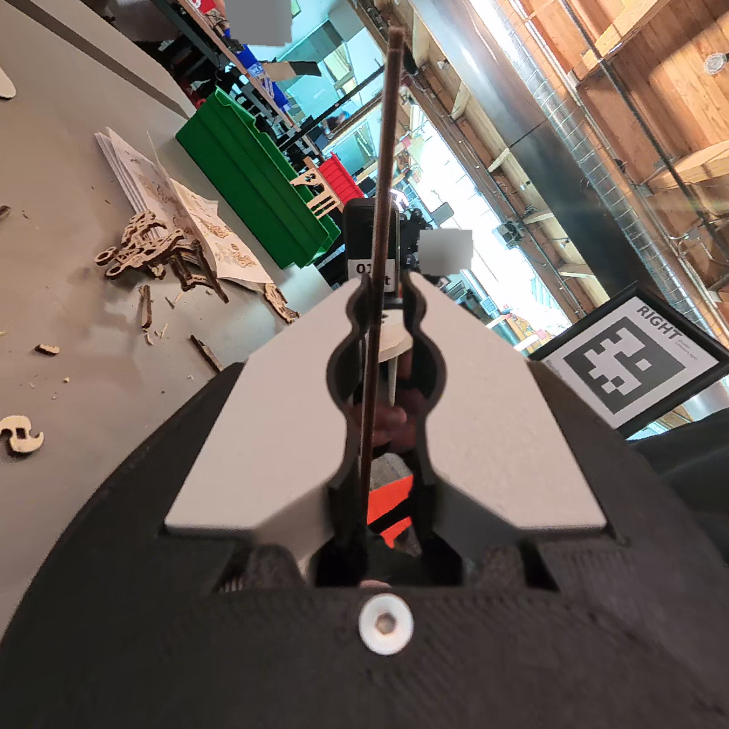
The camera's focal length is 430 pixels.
The distance between the lens and the spot at [659, 210] is 3.948 meters.
The spot at [719, 466] appears at a camera distance of 0.309 meters.
Looking at the spot at [241, 499] and the spot at [490, 83], the camera sits closer to the spot at [241, 499].
Measured from the camera, the spot at [648, 295] is 0.837 meters away.
Of the spot at [29, 73] and the spot at [564, 96], the shallower in depth is the spot at [29, 73].
The actual distance between the spot at [29, 73] and the spot at [659, 210] is close to 4.949 meters.
